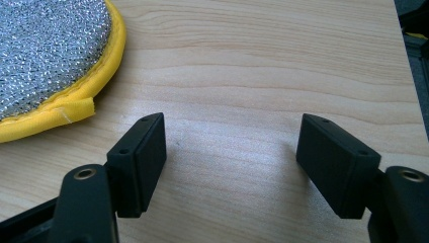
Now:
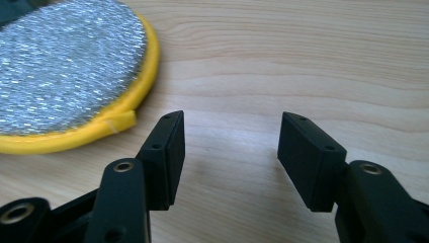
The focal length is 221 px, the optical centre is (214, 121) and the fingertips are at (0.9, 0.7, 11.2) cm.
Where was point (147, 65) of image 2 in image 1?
[110, 49]
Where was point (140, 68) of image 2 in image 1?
[101, 51]
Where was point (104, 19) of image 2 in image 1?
out of view
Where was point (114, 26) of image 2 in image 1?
[72, 4]
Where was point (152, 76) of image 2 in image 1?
[116, 62]
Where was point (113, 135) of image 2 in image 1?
[67, 126]
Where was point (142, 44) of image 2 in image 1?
[105, 24]
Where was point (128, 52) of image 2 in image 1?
[89, 32]
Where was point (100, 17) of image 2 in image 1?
out of view
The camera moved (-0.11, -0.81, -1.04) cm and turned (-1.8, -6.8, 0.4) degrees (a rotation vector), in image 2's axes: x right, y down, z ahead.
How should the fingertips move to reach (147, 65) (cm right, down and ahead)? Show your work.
Same point in image 1: (110, 49)
Lens distortion: small
With the camera's turn undone = (110, 49) rotated by (1.8, 6.8, -0.4) degrees = (139, 45)
Disparity in y = 45 - 65 = -20 px
Pixels from centre = 45 - 121 = -76 px
Depth = (focal length · move down - pixels from centre · move ahead) / disparity = (221 · (-0.81) - (-76) · (-1.04)) / (-20) = (-179.01 - 79.04) / (-20) = -258.05 / (-20) = 12.9 cm
Right of the camera = (x - centre x) · depth / focal length = (147 - 214) · 12.9 / 221 = -3.9 cm
Down from the camera = (y - centre y) · depth / focal length = (65 - 121) · 12.9 / 221 = -3.3 cm
Offset = (right, down, depth) - fingertips = (-3.9, -3.3, 12.9) - (0.9, 0.7, 11.2) = (-4.8, -4.0, 1.7) cm
Is that point where the fingertips would close? no
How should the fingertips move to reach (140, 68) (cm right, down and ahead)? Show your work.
Same point in image 1: (101, 51)
Lens distortion: small
With the camera's turn undone = (101, 51) rotated by (1.8, 6.8, -0.4) degrees = (131, 48)
Disparity in y = 48 - 68 = -20 px
Pixels from centre = 48 - 121 = -73 px
Depth = (focal length · move down - pixels from centre · move ahead) / disparity = (221 · (-0.81) - (-73) · (-1.04)) / (-20) = (-179.01 - 75.92) / (-20) = -254.93 / (-20) = 12.7 cm
Right of the camera = (x - centre x) · depth / focal length = (140 - 214) · 12.7 / 221 = -4.3 cm
Down from the camera = (y - centre y) · depth / focal length = (68 - 121) · 12.7 / 221 = -3.0 cm
Offset = (right, down, depth) - fingertips = (-4.3, -3.0, 12.7) - (0.9, 0.7, 11.2) = (-5.2, -3.7, 1.5) cm
Is that point where the fingertips would close? no
